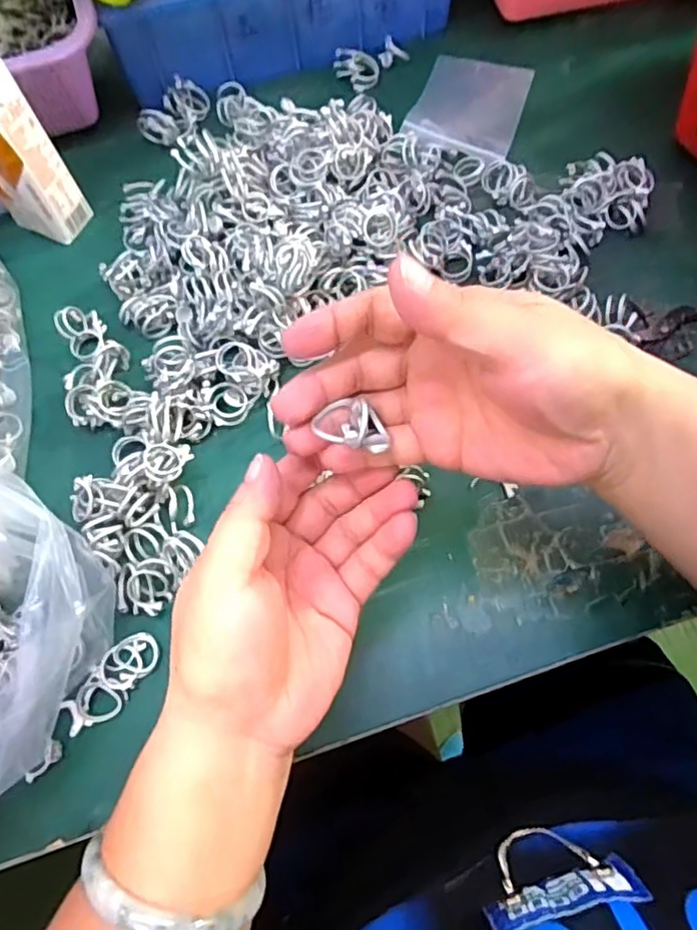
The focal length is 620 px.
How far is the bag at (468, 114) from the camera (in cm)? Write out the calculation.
Edges: (423, 88), (520, 120)
Actual span ~ 8.1 cm
Apparent span = sqrt((520 - 423)**2 + (120 - 88)**2) = 102 px
Distance from the camera = focal length * actual span / apparent span = 620 * 8.1 / 102 = 49.2 cm
